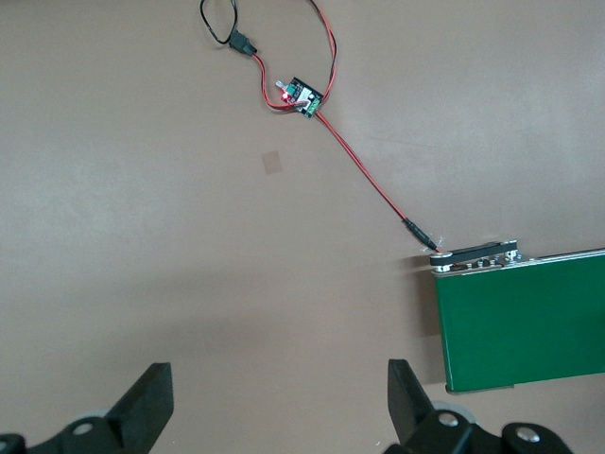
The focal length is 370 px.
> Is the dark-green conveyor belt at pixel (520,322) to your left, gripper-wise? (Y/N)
N
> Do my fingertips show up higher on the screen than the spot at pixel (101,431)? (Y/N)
Y
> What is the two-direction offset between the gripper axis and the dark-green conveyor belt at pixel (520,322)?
right 10.9 inches and down 3.0 inches
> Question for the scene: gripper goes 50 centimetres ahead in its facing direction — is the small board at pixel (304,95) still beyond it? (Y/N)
N
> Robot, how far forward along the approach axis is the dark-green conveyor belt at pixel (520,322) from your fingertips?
about 11.1 inches
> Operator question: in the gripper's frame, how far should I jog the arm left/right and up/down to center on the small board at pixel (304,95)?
right 0.3 inches and up 8.5 inches
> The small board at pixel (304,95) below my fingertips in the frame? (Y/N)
N
